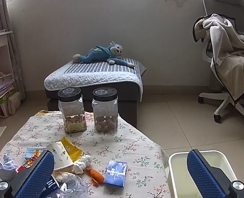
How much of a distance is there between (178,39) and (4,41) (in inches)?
61.78

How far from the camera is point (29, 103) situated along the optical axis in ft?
4.759

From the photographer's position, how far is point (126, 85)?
865 mm

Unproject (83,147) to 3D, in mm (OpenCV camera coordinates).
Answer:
(-138, 173, 560)

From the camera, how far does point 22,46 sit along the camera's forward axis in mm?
1313

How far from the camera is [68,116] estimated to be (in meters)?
0.603

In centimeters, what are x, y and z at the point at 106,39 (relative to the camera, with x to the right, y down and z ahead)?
(-13.2, -51.9, 134.8)

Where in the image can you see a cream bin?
(196, 187)

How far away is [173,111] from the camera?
1.283 m

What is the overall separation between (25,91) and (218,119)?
5.920ft

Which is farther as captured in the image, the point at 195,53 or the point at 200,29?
the point at 195,53

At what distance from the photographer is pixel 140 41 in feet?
4.481

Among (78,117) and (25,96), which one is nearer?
(78,117)

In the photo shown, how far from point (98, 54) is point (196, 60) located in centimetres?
94.3

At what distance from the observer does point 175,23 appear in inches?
51.02

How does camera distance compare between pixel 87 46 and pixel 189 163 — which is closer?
pixel 189 163

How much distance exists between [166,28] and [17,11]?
1396 mm

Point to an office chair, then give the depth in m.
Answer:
(223,4), 1.092 m

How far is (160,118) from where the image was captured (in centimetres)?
119.1
